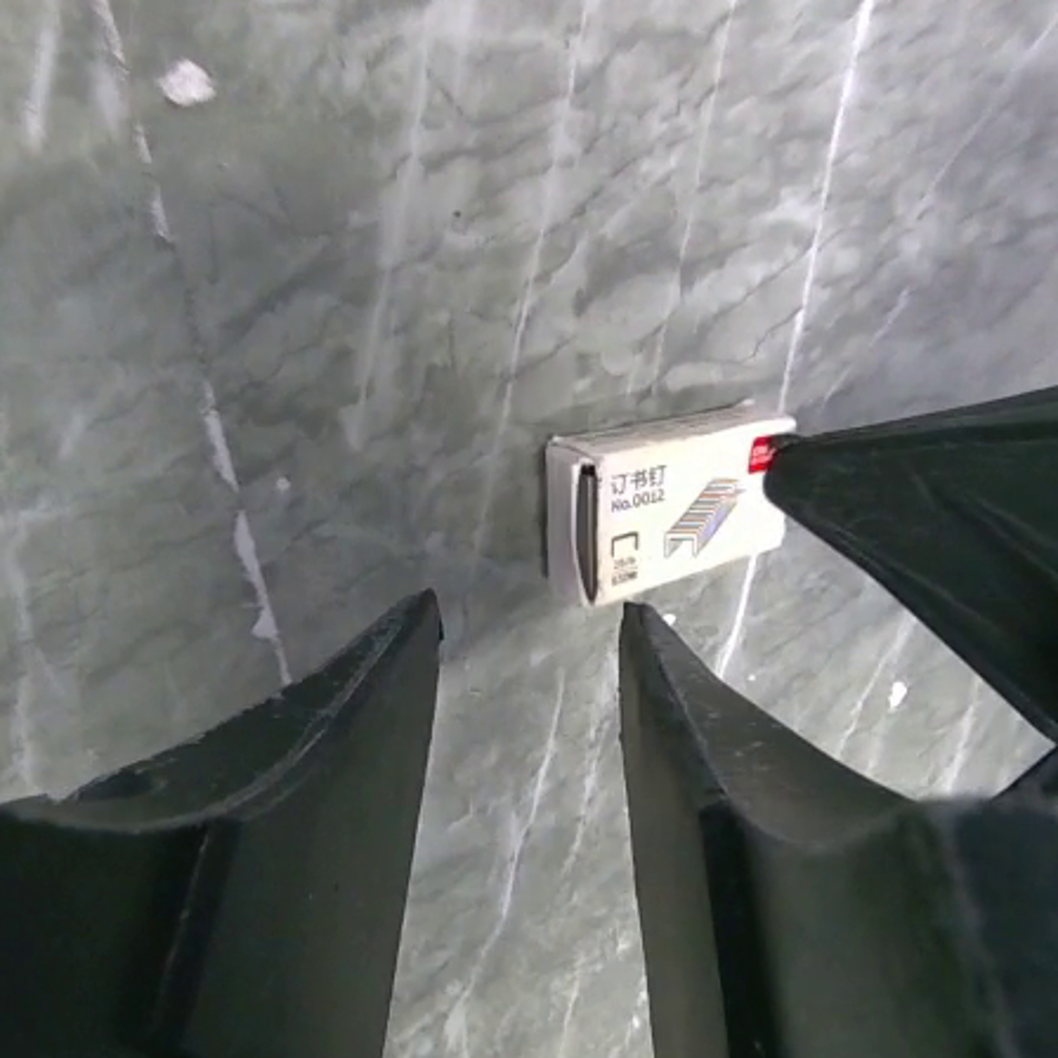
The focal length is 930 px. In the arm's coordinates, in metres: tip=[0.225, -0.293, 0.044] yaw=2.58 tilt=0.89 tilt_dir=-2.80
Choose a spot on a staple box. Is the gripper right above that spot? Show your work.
Staple box: pixel (652, 504)
Where the gripper would land: (430, 572)
Error right in the image ~ 0.041 m
Error up in the image ~ 0.010 m
Image right, in the arm's axes = (cos(yaw), sin(yaw)) = (cos(2.58), sin(2.58)) = (-0.846, 0.533)
Image up, in the arm's axes = (-sin(yaw), cos(yaw)) = (-0.533, -0.846)
Move = error right * image right + error up * image up = 0.041 * (-0.846, 0.533) + 0.010 * (-0.533, -0.846) = (-0.040, 0.013) m
Goal = tip + move = (0.225, -0.293) + (-0.040, 0.013) = (0.185, -0.280) m
Length of the move = sqrt((-0.040)**2 + 0.013**2) = 0.042 m
Lined up (within 0.02 m)? 0.042 >= 0.02, so no
